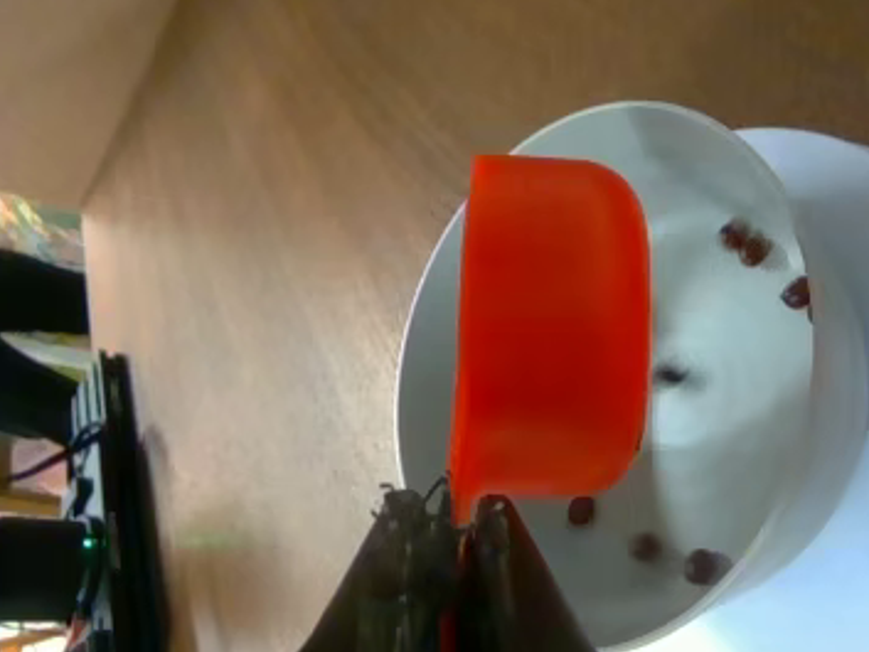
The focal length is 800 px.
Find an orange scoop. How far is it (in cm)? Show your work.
Location: (555, 269)
Opposite edges: (459, 336), (648, 349)
Apparent size = √((648 - 459)² + (349 - 336)²) = 189 px
True size ≈ 2.4 cm
Depth = focal length · true size / apparent size = 800 · 2.4 / 189 = 10.2 cm
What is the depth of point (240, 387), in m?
0.494
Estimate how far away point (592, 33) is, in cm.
33.3
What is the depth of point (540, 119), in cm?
34.4
